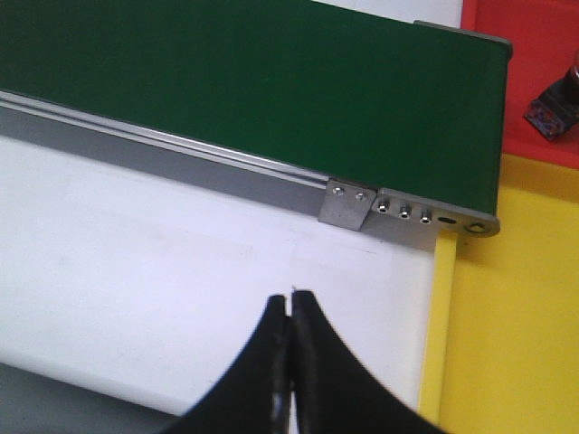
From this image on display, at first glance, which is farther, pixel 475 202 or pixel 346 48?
pixel 346 48

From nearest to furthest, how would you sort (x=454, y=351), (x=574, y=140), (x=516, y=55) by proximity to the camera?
(x=454, y=351), (x=574, y=140), (x=516, y=55)

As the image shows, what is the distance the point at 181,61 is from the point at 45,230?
0.165 m

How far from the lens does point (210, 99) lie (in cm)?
31.5

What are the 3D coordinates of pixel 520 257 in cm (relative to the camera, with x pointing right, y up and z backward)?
(18.1, -3.9, -34.7)

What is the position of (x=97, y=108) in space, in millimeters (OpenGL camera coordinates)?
(-129, 67, -307)

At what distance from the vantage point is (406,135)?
1.017 ft

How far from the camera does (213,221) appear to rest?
1.157 feet

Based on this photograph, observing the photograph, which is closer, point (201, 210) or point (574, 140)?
point (201, 210)

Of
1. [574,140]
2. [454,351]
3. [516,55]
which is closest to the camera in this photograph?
[454,351]

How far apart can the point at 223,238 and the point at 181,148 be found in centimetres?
7.9

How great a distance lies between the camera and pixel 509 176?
0.365 meters

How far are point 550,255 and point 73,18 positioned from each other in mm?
407

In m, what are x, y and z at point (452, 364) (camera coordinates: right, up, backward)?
(0.116, -0.110, -0.313)

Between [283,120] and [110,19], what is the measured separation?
6.18 inches

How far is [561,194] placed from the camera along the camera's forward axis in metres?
0.365

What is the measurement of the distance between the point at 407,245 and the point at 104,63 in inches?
10.39

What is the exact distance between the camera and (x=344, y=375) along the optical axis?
0.075m

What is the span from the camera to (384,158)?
11.87 inches

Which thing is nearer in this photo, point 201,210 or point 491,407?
point 491,407

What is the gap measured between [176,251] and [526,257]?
0.269 meters

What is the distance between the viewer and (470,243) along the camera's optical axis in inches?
13.82

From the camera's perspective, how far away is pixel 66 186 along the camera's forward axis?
360 millimetres
